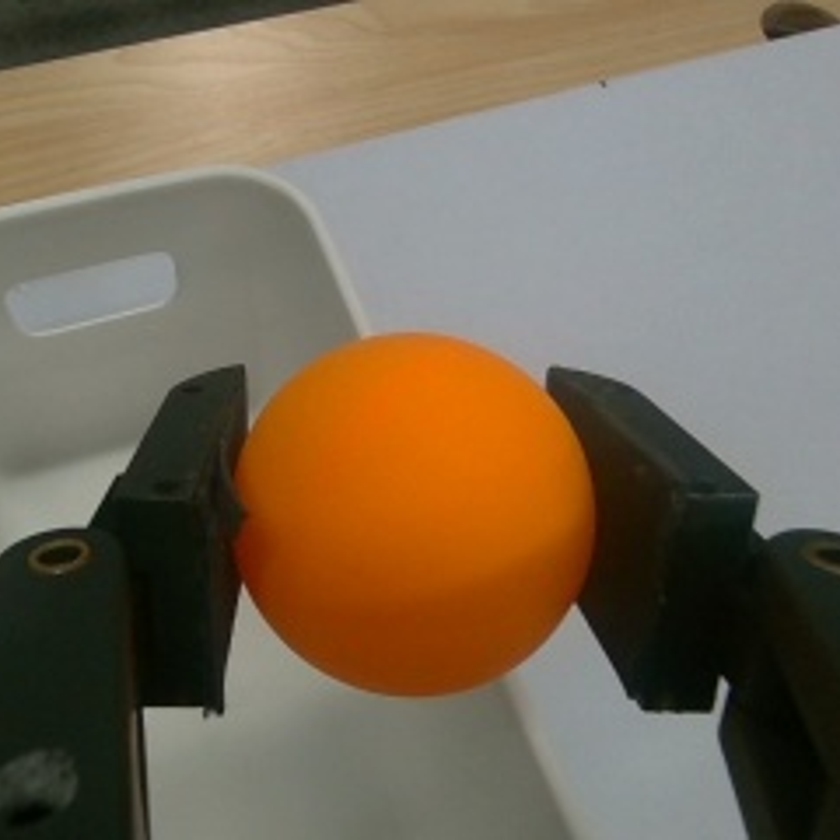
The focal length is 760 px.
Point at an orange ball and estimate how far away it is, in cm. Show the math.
Location: (414, 481)
Edges: (250, 514), (593, 514)
Size in pixels = 593 - 250 = 343 px
True size ~ 4.0 cm
Depth = focal length * true size / size in pixels = 760 * 4.0 / 343 = 8.9 cm
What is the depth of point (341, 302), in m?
0.157
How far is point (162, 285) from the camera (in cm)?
27.6
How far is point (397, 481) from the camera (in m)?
0.081
